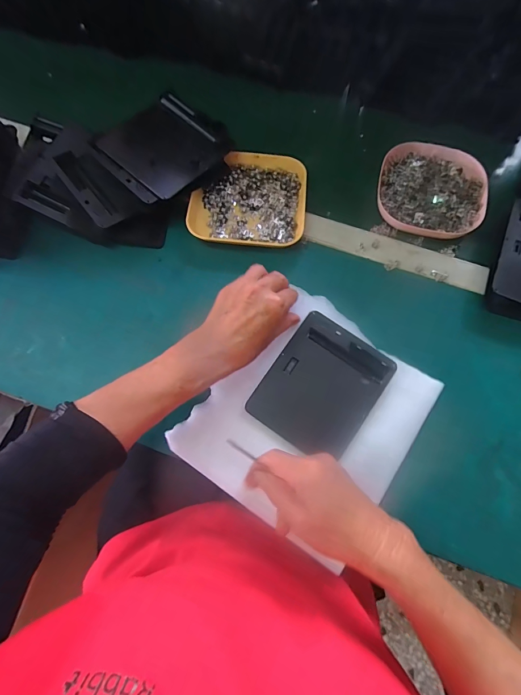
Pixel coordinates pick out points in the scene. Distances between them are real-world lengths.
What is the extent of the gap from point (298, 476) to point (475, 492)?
21.5 centimetres

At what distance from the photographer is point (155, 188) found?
16.06 inches

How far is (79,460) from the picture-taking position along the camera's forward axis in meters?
0.273

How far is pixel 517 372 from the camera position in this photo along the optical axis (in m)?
0.398

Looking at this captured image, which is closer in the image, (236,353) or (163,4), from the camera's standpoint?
(236,353)

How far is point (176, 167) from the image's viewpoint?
42.0cm

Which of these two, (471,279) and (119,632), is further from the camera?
(471,279)

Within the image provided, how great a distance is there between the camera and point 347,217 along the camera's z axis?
465 mm

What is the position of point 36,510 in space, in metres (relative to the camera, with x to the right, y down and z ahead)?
(-0.161, 0.118, 0.251)

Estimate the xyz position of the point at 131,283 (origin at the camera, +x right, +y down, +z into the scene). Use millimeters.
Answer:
(-160, -79, 433)

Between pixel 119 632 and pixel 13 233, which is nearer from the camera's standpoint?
pixel 119 632

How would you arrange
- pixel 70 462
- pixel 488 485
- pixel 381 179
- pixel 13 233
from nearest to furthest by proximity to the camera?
pixel 70 462, pixel 488 485, pixel 13 233, pixel 381 179

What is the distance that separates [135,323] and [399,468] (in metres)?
0.341

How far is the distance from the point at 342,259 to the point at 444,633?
369 mm

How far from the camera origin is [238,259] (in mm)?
437

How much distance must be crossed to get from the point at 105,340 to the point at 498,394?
1.502 ft

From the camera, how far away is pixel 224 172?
1.520 feet

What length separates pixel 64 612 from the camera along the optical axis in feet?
0.756

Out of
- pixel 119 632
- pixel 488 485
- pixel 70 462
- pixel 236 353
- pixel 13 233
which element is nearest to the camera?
pixel 119 632

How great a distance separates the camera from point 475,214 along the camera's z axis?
445 millimetres

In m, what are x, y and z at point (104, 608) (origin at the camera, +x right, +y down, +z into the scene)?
(-0.111, 0.186, 0.248)

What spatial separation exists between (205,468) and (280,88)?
0.538 meters

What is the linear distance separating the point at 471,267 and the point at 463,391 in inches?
6.24
